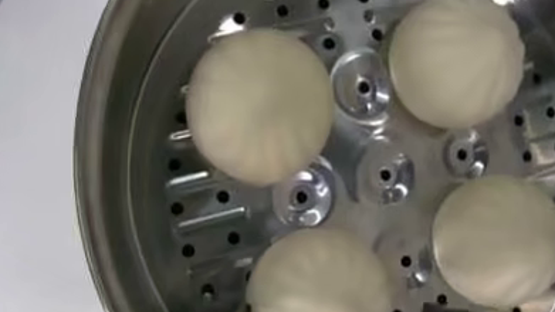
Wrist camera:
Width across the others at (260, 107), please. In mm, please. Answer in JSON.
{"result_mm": 70}
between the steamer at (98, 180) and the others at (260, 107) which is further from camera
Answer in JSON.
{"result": "others"}
